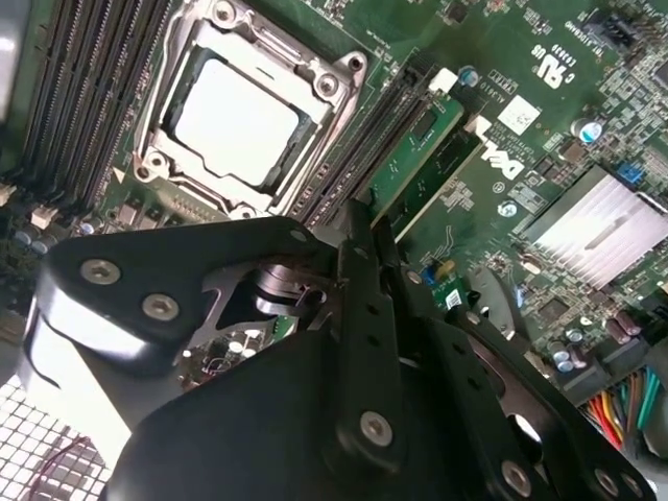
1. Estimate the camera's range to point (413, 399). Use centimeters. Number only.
8.5
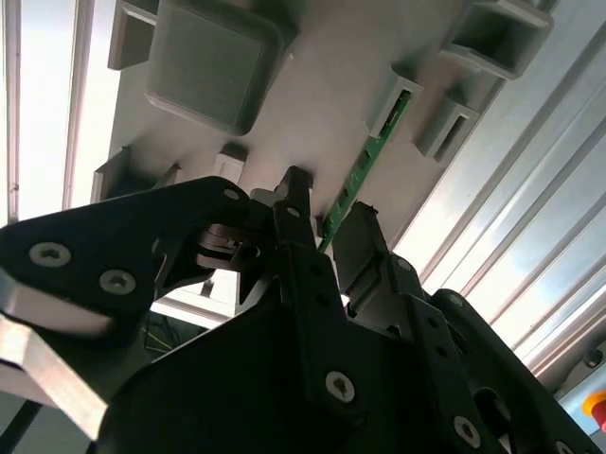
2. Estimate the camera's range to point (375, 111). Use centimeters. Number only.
22.1
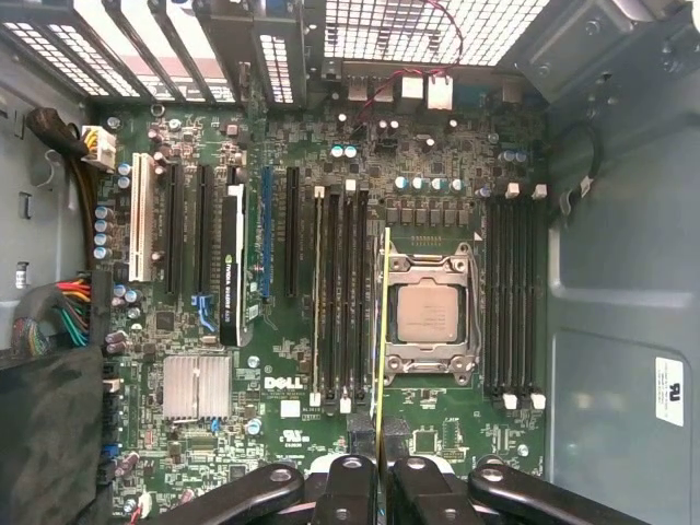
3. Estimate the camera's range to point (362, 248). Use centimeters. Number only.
30.5
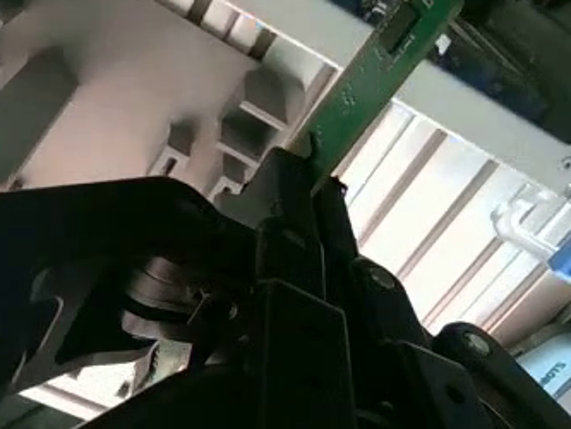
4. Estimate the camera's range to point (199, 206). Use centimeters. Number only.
11.8
